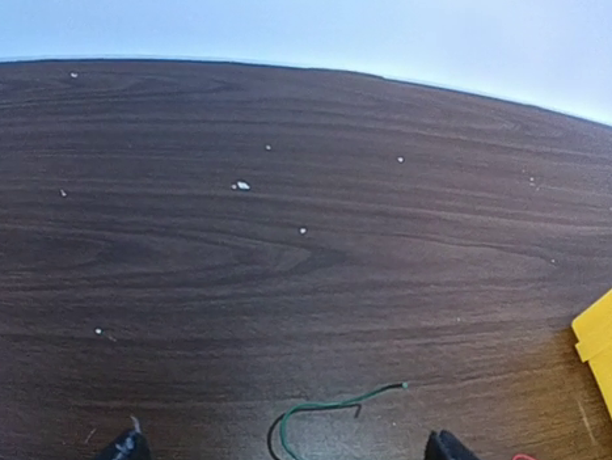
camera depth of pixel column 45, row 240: 9.6 in
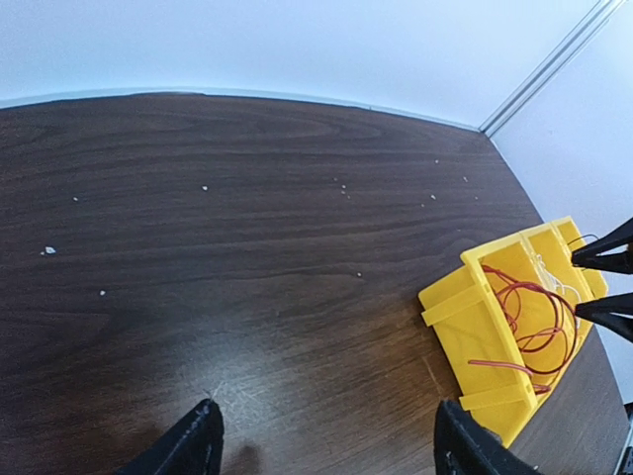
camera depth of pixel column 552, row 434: 11.8 in
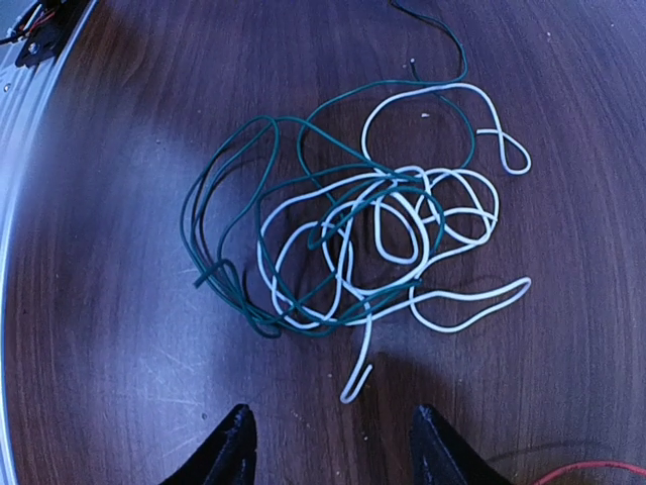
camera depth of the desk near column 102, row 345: 6.1 in
